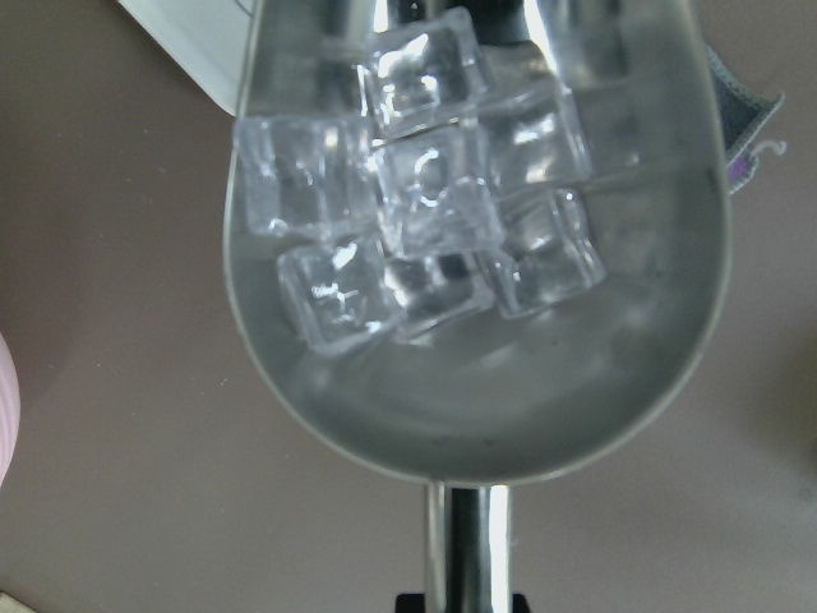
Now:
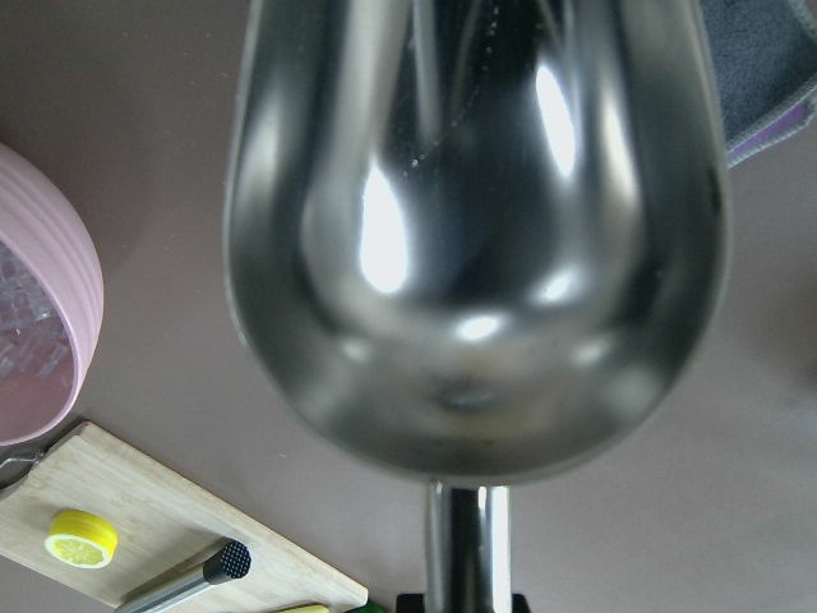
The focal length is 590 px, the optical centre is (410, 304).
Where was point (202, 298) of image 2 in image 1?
[137, 422]
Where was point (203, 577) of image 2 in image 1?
out of view
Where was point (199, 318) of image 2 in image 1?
[134, 448]
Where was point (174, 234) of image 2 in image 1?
[107, 348]
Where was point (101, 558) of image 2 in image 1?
out of view
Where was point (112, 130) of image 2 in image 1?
[43, 236]
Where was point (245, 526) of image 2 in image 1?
out of view
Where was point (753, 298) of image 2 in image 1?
[738, 371]
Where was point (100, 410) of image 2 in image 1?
[13, 578]
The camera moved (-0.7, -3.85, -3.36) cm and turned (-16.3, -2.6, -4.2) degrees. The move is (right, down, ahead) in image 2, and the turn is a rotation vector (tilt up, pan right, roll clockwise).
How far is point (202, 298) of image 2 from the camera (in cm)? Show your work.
In image 1: (137, 422)
Lens distortion: small
Without the rotation = (137, 422) rotated by (16.3, 2.6, 4.2) degrees = (170, 233)
Shift in y = 233 − 298 = -65 px
Pixels from centre = 233 − 304 = -71 px
Depth = (focal length × move down − pixels from centre × move ahead) ÷ shift = (590 × (-3.85) − (-71) × (-3.36)) ÷ (-65) = (-2271.5 − 238.56) ÷ (-65) = -2510.06 ÷ (-65) = 38.6 cm
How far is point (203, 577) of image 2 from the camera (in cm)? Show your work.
In image 1: out of view, so can't triangulate
Depth by eye ≈ 53.4 cm
